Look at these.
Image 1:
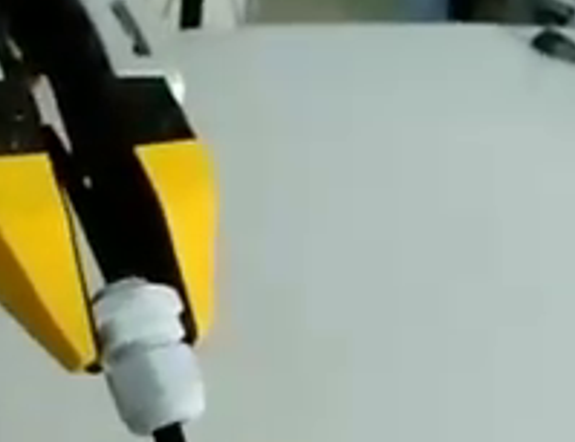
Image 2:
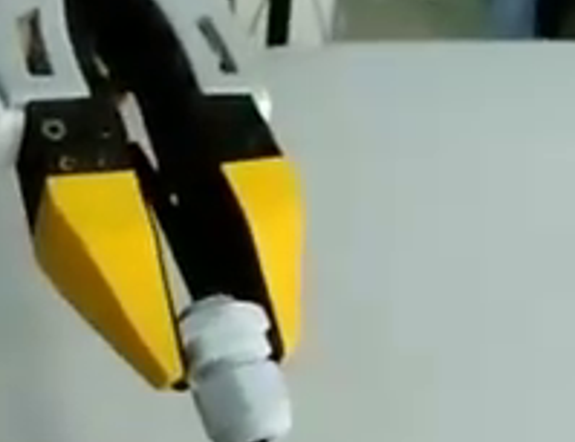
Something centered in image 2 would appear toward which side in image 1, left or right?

Left

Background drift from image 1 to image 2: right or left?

Right

